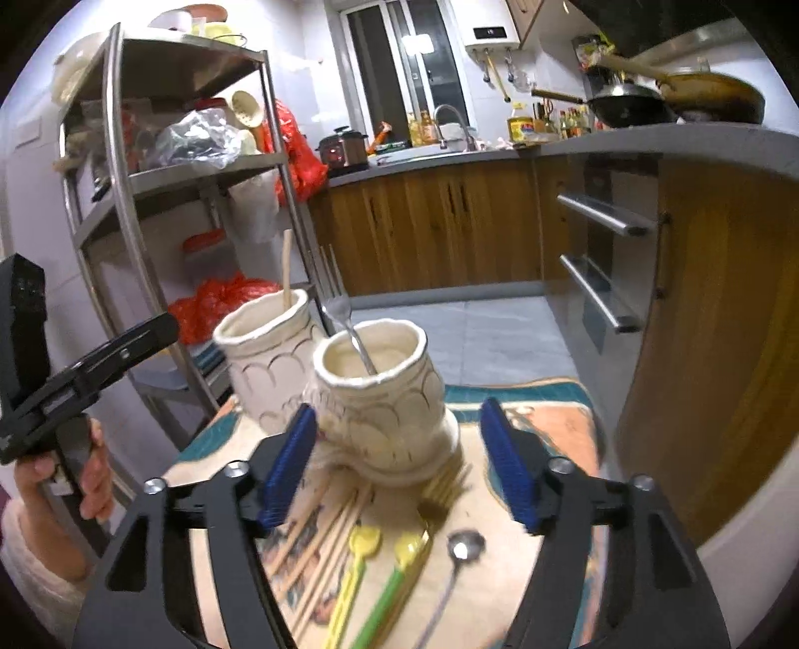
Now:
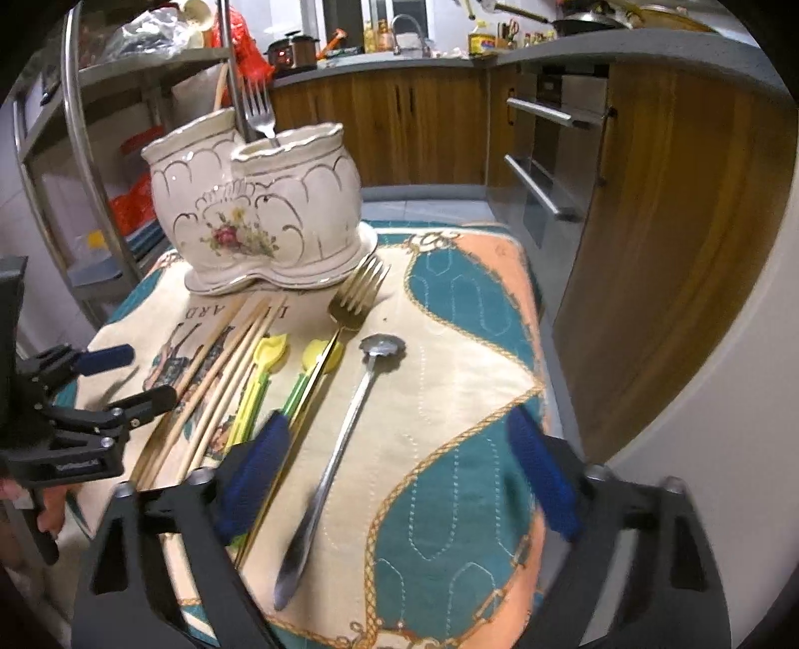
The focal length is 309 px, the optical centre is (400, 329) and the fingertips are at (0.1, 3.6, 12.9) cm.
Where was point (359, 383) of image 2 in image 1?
[445, 576]
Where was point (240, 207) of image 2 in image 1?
[330, 419]
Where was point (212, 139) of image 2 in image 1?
[291, 341]
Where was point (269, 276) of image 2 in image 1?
[358, 468]
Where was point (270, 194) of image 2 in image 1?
[362, 420]
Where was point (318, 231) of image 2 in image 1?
[408, 446]
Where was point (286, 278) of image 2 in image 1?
[375, 473]
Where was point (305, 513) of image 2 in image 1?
out of view
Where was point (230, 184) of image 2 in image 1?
[317, 393]
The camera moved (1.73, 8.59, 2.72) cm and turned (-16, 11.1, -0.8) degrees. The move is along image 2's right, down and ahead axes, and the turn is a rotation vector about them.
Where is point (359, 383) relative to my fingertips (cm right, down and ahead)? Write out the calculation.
Same point in image 1: (445, 576)
Lens distortion: too large to triangulate
Depth ≈ 17.3 cm
Right of the camera = (x − centre x) × depth / focal length = (359 − 400) × 17.3 / 309 = -2.3 cm
Down from the camera = (y − centre y) × depth / focal length = (383 − 329) × 17.3 / 309 = 3.0 cm
From the fingertips = (right, down, depth) − fingertips = (-2.3, 3.0, 17.3) − (0.1, 3.6, 12.9) = (-2.4, -0.6, 4.4) cm
Is that point where the fingertips would close? no
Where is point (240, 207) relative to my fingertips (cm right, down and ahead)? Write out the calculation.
Same point in image 1: (330, 419)
Lens distortion: too large to triangulate
Depth ≈ 17.4 cm
Right of the camera ≈ -10.6 cm
Down from the camera ≈ -8.2 cm
From the fingertips = (right, down, depth) − fingertips = (-10.6, -8.2, 17.4) − (0.1, 3.6, 12.9) = (-10.7, -11.8, 4.5) cm
Is that point where the fingertips would close? no
